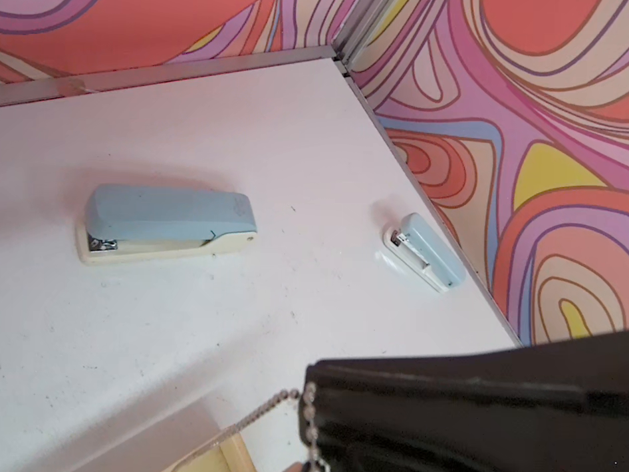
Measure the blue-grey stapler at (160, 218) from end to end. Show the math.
Actual size ≈ 14.2 cm
Edges: (78, 226), (251, 210)
Apparent size = √((251 - 78)² + (226 - 210)²) = 174 px
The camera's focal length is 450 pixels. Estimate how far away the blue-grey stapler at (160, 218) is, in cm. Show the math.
Depth = focal length × actual size / apparent size = 450 × 14.2 / 174 = 36.7 cm
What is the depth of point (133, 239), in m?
0.36
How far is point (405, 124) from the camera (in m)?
0.70
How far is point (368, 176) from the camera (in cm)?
59.3
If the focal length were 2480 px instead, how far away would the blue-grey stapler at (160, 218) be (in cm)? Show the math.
Depth = focal length × actual size / apparent size = 2480 × 14.2 / 174 = 202.4 cm
